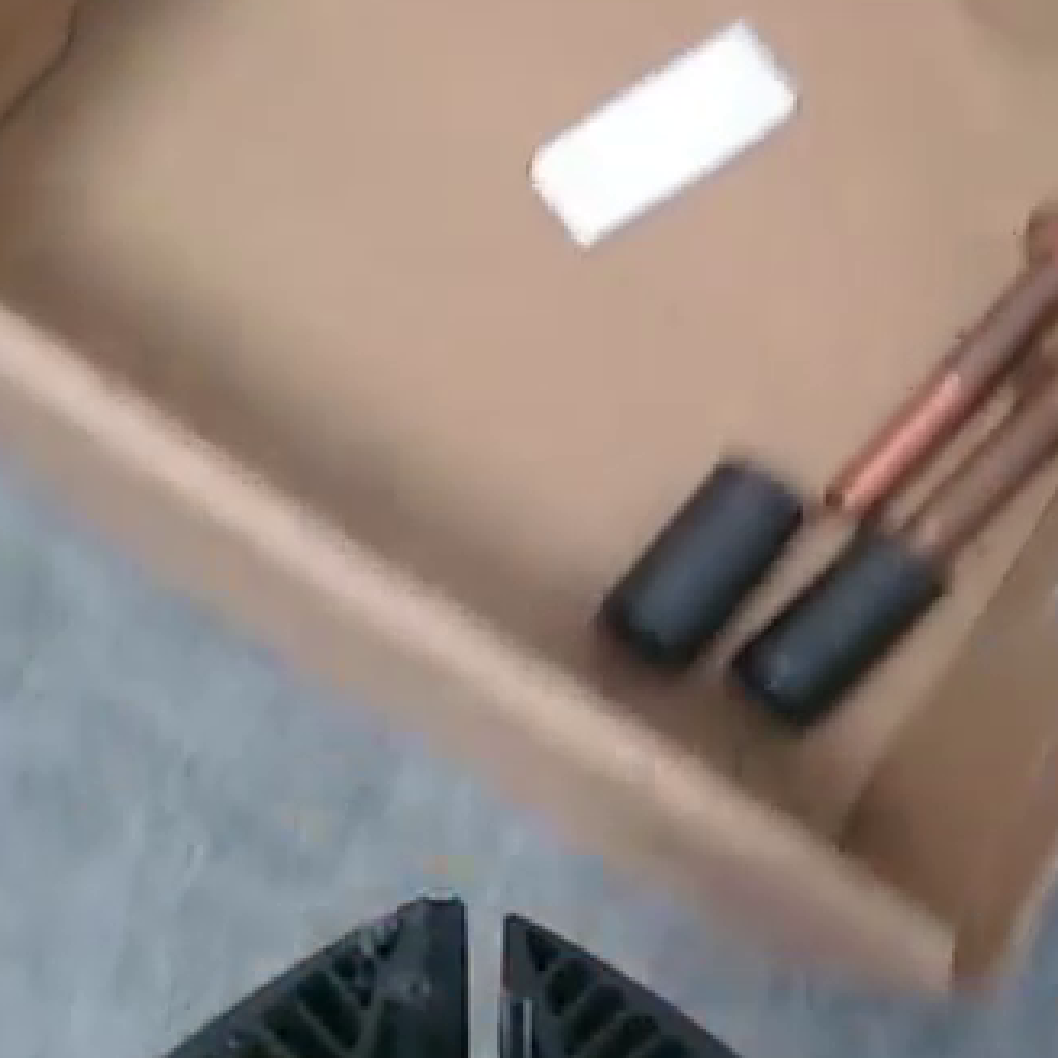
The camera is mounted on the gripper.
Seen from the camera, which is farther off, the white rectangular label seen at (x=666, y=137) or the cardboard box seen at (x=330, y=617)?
It would be the white rectangular label.
